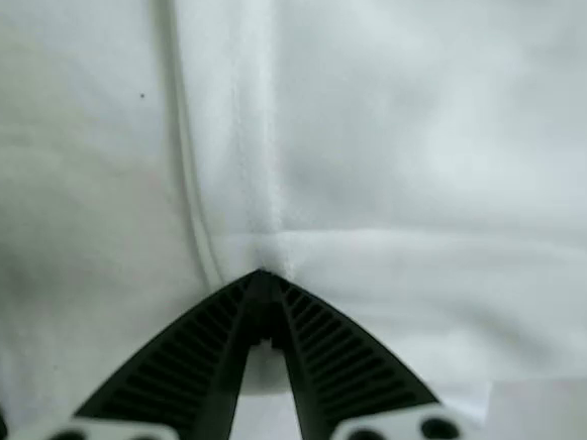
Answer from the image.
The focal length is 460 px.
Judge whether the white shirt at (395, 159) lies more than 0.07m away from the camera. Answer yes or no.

yes

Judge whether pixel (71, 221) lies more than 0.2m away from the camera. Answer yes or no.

no

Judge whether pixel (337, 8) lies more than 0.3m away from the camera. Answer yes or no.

no

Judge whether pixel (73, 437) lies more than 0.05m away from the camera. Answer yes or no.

yes

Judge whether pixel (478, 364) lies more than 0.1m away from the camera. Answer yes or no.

yes

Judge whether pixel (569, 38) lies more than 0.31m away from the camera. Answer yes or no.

no

